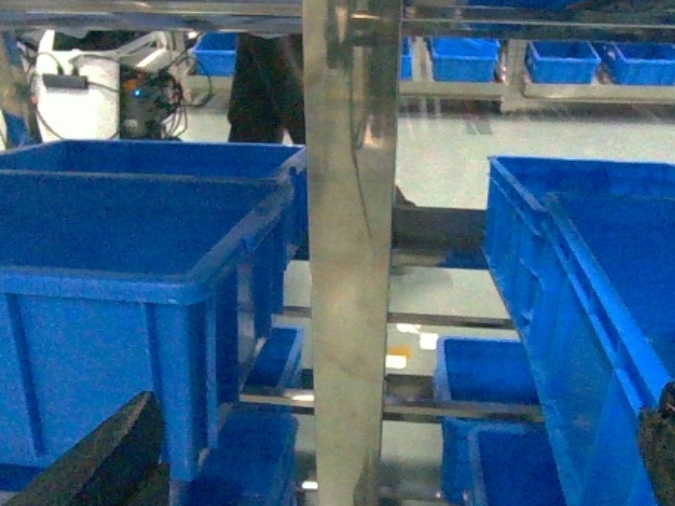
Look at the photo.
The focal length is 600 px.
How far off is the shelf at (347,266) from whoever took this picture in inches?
10.8
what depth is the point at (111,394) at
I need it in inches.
17.1
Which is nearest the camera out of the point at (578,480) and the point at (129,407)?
point at (129,407)
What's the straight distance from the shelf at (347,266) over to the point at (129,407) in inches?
7.4
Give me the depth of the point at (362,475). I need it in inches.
13.6
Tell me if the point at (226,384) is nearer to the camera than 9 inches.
nope
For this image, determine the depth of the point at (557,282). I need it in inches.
21.2
